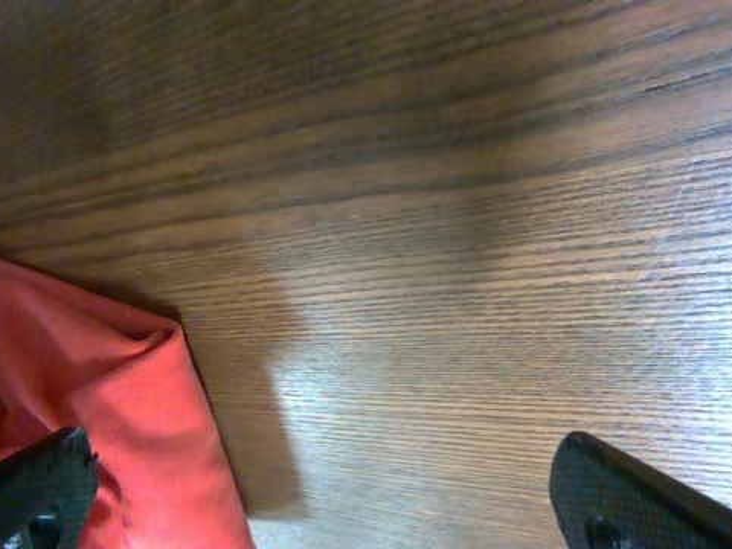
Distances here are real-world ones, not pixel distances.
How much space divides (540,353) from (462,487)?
0.206 feet

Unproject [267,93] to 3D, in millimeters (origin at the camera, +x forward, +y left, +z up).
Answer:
(127, 26, 47)

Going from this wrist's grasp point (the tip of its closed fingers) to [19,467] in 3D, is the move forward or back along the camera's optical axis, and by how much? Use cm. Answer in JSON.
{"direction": "back", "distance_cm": 2.5}

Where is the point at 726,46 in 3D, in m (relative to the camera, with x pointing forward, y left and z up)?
(0.093, -0.064, 0.040)

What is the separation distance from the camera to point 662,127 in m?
0.102

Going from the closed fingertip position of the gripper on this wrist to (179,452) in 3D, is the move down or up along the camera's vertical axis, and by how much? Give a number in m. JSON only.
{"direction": "down", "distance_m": 0.031}

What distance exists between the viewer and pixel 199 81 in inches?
5.19

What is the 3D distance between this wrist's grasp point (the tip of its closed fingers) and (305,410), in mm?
88

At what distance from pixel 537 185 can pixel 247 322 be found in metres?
0.103

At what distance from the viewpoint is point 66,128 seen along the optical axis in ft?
0.517

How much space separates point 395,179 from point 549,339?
0.188ft

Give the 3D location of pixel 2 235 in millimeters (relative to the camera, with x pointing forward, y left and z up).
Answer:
(198, 156, 17)

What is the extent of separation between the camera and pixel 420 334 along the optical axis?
5.74 inches

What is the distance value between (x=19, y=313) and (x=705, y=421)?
0.736 feet

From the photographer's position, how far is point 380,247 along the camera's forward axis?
0.136 metres

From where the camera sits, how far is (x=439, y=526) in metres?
0.183

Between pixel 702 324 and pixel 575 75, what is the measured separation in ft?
0.206

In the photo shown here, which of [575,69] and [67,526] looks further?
[575,69]

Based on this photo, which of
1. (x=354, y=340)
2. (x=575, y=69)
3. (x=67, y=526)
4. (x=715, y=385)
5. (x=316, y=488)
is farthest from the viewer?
(x=316, y=488)

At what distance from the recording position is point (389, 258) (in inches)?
5.40

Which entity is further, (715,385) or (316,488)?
(316,488)

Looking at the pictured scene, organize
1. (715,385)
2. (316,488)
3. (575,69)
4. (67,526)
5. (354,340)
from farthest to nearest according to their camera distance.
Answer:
1. (316,488)
2. (354,340)
3. (715,385)
4. (575,69)
5. (67,526)

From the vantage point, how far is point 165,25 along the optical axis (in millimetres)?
127

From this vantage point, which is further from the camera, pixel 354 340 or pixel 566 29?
pixel 354 340

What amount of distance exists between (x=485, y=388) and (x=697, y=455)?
0.054 meters

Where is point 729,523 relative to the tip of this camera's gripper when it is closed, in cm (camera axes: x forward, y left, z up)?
(-3.0, -5.3, 0.4)

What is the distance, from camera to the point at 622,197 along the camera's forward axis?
0.110 metres
